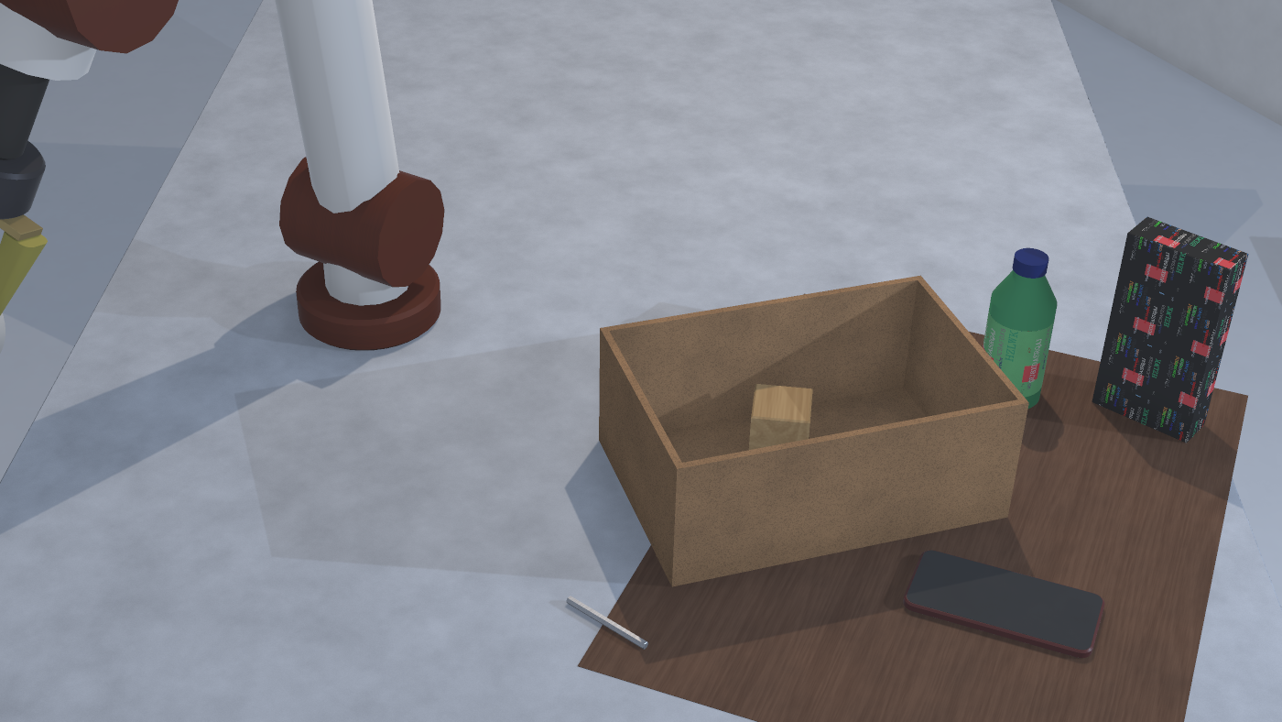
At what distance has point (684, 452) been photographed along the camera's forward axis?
1.53m

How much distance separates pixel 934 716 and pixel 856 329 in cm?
40.3

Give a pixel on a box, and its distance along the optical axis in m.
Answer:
[1167,327], 1.518 m

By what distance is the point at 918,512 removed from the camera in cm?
143.2

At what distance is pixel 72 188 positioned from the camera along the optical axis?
3751 millimetres

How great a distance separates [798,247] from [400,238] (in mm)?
443

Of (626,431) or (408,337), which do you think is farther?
(408,337)

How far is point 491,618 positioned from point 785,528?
24.4cm

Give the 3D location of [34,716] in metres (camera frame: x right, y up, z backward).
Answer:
(-0.440, -0.258, -1.262)

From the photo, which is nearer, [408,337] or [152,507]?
[152,507]

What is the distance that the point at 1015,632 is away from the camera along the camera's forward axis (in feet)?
4.41

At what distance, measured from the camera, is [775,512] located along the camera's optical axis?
138.0 cm

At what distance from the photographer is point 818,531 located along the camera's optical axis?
1.41 m

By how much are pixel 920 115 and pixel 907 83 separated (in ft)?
0.28

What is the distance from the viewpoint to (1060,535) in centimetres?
145.2

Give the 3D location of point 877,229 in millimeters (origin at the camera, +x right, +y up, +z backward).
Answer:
(253, 140, -1858)

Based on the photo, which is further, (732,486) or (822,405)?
(822,405)

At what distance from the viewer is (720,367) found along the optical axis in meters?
1.53
